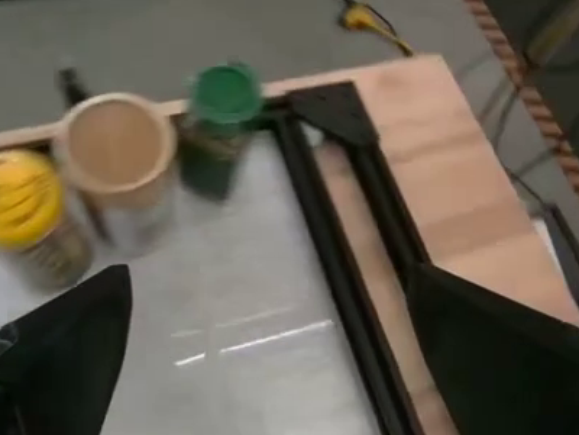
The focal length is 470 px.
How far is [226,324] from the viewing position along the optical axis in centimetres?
32.8

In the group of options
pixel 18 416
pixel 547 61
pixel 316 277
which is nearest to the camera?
pixel 18 416

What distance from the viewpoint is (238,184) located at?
368 millimetres

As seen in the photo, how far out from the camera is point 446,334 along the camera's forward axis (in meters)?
0.095

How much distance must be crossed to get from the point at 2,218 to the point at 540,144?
1.672 m

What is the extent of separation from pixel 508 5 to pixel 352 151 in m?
1.664

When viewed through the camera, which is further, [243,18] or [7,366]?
[243,18]

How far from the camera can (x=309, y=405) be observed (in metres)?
0.321

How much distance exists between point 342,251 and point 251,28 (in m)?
1.336

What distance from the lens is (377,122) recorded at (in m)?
0.413

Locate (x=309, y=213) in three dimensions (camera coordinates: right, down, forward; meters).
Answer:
(0.014, -0.003, 0.361)

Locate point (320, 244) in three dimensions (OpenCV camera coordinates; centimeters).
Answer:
(2.2, 2.0, 35.5)

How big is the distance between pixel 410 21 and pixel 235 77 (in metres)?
1.590

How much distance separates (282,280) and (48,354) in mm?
288

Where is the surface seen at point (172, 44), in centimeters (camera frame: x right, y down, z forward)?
(-36.3, -53.7, 141.9)

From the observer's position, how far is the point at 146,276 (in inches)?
12.88

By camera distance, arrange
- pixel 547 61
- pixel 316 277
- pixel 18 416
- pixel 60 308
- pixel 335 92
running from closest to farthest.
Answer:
pixel 18 416
pixel 60 308
pixel 316 277
pixel 335 92
pixel 547 61

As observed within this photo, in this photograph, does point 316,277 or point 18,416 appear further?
point 316,277

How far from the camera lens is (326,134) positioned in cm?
37.8

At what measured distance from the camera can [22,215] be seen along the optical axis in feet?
0.721

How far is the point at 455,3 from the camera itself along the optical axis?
1.750 metres

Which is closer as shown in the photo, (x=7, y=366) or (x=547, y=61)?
(x=7, y=366)
